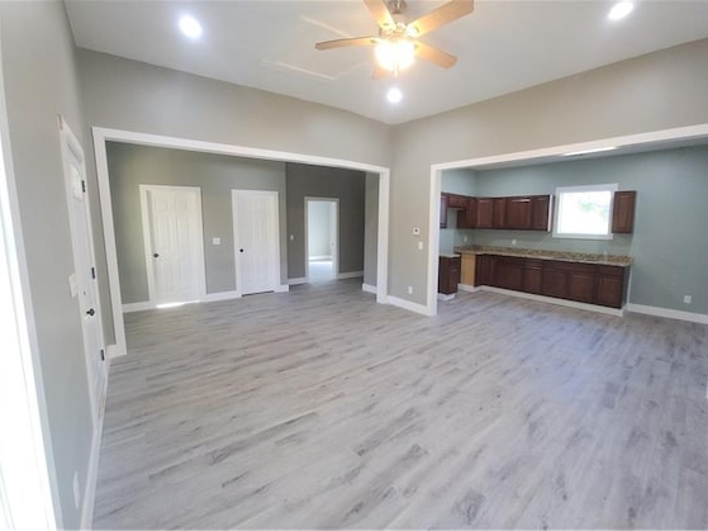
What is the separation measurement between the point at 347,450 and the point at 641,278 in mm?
6104

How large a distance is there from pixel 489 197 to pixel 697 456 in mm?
5886

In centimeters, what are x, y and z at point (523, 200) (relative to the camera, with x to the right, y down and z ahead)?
(357, -136, 656)

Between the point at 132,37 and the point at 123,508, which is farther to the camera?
the point at 132,37

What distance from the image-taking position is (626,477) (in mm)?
1935

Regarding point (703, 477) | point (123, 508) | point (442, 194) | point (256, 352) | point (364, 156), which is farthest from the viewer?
point (442, 194)

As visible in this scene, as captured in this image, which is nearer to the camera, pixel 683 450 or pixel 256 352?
pixel 683 450

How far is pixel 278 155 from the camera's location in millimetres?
4184

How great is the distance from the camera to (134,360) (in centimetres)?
332

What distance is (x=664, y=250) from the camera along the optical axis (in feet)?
17.0

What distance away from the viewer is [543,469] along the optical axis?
198 cm

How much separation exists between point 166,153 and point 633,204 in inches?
314

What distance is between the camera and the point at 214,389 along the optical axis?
2.79 meters

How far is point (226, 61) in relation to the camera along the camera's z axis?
3.20 meters

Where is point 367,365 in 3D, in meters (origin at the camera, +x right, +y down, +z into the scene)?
(0.14, 1.08, 3.31)

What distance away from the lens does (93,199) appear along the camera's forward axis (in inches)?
124

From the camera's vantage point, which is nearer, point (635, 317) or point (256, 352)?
point (256, 352)

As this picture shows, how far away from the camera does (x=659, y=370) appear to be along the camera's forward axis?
10.8 feet

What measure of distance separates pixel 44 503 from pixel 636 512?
2726mm

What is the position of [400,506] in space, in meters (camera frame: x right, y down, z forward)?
(0.26, 1.33, 1.70)

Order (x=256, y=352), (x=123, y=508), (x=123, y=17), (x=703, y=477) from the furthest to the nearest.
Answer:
(x=256, y=352), (x=123, y=17), (x=703, y=477), (x=123, y=508)

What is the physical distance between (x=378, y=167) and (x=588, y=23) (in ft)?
10.4

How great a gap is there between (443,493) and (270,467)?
1.07 metres
